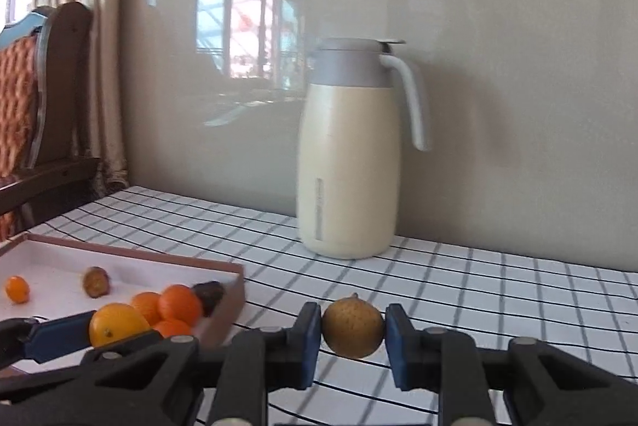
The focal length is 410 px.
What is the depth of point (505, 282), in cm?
48.1
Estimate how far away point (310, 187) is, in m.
0.508
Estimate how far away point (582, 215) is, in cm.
53.2
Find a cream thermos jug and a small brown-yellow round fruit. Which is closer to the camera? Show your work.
Cream thermos jug: at (347, 173), depth ≈ 48.8 cm
Small brown-yellow round fruit: at (352, 327), depth ≈ 12.7 cm
Compare the depths: 12.7 < 48.8
Closer: small brown-yellow round fruit
